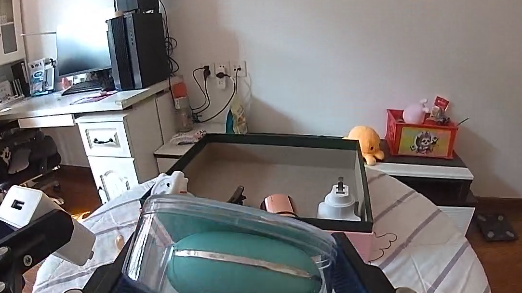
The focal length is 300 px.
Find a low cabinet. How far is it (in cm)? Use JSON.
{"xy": [425, 171], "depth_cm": 105.8}
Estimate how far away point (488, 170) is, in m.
1.253
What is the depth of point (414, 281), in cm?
25.7
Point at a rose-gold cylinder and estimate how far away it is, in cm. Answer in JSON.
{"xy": [278, 203], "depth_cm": 34.7}
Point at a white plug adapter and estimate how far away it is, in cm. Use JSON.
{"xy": [339, 205], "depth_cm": 32.5}
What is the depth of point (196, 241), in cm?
8.8
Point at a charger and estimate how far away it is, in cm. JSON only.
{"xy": [20, 210], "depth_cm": 11.8}
